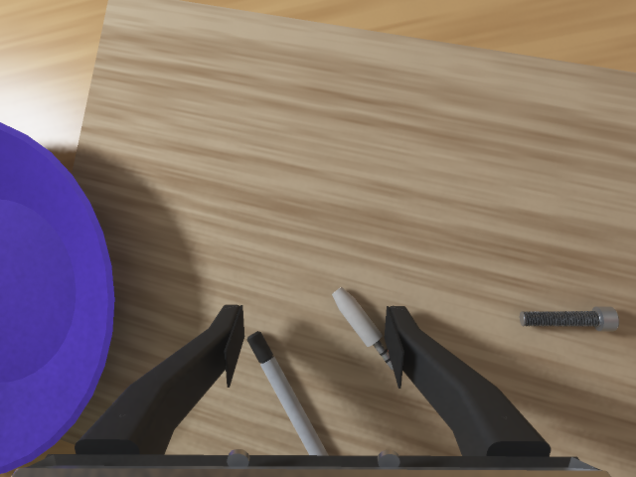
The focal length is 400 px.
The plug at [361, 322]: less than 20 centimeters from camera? yes
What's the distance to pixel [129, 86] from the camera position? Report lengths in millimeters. 190 millimeters
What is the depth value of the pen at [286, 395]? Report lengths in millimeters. 172 millimeters
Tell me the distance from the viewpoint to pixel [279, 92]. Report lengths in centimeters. 17.9 centimeters
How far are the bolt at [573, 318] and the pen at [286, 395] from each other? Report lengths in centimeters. 11.9 centimeters
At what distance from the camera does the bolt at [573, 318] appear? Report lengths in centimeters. 15.4 centimeters
